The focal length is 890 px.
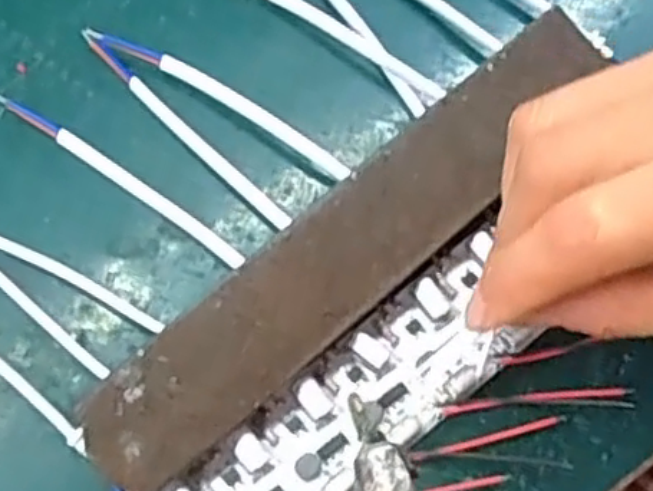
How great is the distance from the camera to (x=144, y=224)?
0.289 metres

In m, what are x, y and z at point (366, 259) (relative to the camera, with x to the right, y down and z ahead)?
(0.012, 0.004, 0.269)

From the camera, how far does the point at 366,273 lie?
0.879 ft

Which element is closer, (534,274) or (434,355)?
(534,274)

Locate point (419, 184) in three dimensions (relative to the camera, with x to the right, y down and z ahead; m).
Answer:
(0.028, -0.019, 0.277)

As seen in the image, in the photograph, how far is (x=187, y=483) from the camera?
0.841 feet

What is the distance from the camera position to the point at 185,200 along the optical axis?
29.2 cm

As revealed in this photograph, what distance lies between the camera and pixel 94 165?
294mm

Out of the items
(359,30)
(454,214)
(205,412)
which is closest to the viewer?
(205,412)

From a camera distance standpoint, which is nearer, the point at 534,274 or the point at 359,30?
the point at 534,274

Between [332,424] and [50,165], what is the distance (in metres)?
0.125

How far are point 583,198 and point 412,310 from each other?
0.085m

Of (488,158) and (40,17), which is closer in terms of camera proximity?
(488,158)

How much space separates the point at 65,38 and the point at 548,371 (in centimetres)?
19.8

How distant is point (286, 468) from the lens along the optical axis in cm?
26.5

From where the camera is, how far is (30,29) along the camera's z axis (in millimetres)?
311

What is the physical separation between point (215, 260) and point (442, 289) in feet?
0.238

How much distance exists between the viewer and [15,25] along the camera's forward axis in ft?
1.021

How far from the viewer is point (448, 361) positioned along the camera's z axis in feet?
0.917

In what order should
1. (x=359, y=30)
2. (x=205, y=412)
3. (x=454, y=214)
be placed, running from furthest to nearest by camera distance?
(x=359, y=30) → (x=454, y=214) → (x=205, y=412)

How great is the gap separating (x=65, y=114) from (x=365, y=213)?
0.360 ft

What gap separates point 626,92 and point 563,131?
0.017 meters

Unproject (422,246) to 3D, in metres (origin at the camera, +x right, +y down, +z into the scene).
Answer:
(0.029, 0.000, 0.274)
